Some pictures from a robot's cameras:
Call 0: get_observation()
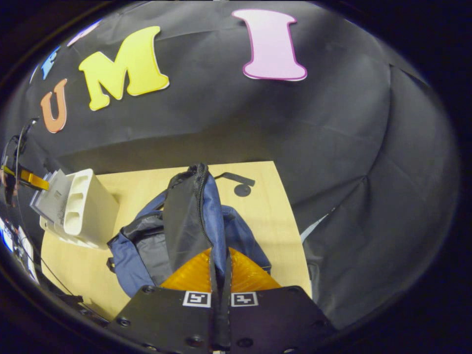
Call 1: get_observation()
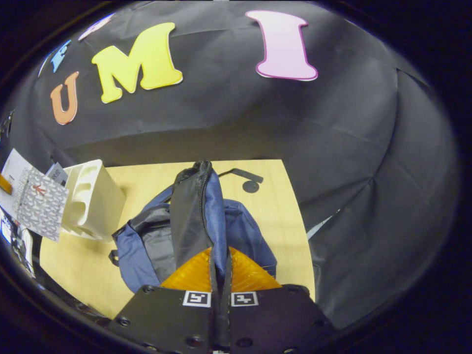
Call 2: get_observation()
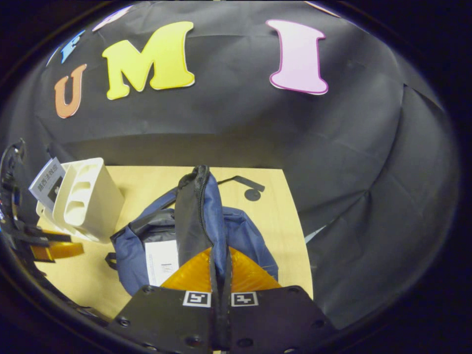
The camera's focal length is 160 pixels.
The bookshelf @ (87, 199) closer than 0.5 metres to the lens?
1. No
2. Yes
2
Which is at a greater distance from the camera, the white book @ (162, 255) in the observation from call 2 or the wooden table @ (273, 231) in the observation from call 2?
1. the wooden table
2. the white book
1
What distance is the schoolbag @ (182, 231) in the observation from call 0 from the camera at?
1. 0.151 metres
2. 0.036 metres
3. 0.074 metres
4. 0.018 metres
1
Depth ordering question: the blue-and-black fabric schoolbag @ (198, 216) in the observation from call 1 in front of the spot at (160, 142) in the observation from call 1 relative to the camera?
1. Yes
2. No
1
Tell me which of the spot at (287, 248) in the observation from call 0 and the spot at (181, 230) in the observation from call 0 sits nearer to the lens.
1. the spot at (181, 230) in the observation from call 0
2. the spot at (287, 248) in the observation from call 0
1
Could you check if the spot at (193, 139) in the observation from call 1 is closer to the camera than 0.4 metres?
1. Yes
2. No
2
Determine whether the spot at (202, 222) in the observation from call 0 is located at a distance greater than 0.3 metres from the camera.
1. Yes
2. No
2
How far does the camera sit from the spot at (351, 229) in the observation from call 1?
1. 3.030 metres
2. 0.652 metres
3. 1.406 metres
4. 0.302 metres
2
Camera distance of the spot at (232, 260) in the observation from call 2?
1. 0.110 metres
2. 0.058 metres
1
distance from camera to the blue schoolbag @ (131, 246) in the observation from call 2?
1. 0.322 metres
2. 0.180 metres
1
